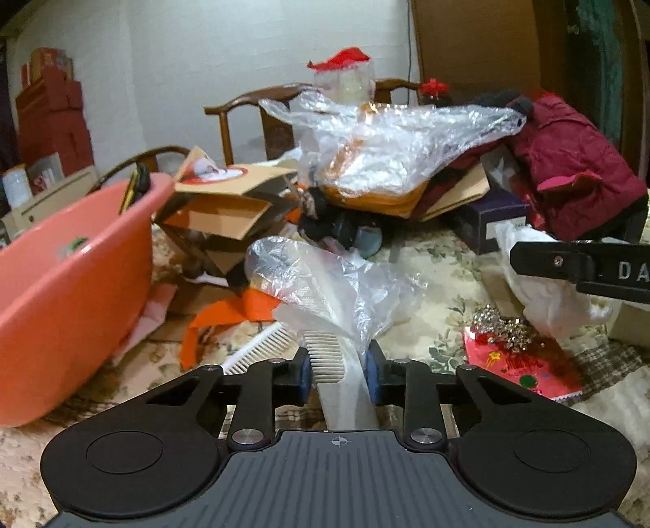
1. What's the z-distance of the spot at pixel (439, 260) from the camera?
26.1 centimeters
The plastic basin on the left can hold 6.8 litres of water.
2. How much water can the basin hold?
The basin can hold 6.8 litres of water.
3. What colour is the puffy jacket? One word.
Maroon
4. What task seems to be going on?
Picking up a bagged comb
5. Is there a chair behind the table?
Yes, a wooden one
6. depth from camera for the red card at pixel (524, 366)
15.0 centimeters
